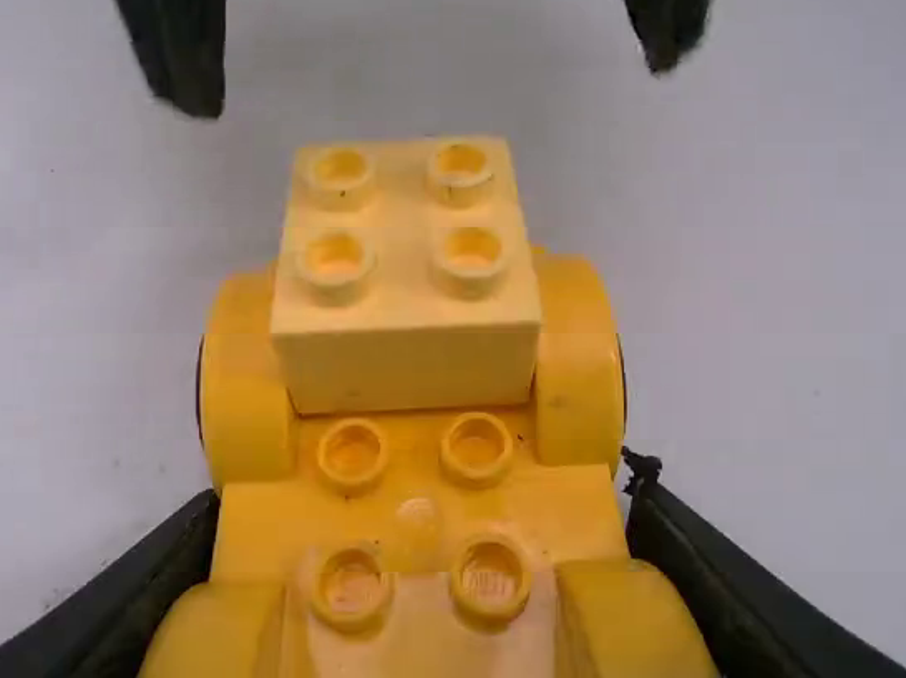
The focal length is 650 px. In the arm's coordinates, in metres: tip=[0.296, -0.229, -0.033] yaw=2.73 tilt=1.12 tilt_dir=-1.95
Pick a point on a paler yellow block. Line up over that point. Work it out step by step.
Paler yellow block: at (405, 363)
Going straight down, the gripper lands at: (429, 521)
Gap right in the picture ≈ -0.001 m
Gap up in the picture ≈ 0.009 m
Picture right, in the arm's axes = (cos(yaw), sin(yaw)) = (cos(2.73), sin(2.73)) = (-0.916, 0.400)
Picture up, in the arm's axes = (-sin(yaw), cos(yaw)) = (-0.400, -0.916)
Move = gap right · picture right + gap up · picture up = -0.001 · (-0.916, 0.400) + 0.009 · (-0.400, -0.916) = (-0.003, -0.009) m
New position = tip + move = (0.296, -0.229) + (-0.003, -0.009) = (0.293, -0.238) m
Distance to move = √((-0.003)² + (-0.009)²) = 0.009 m
Lined up before moving (within 0.02 m)? 0.009 < 0.02, so yes
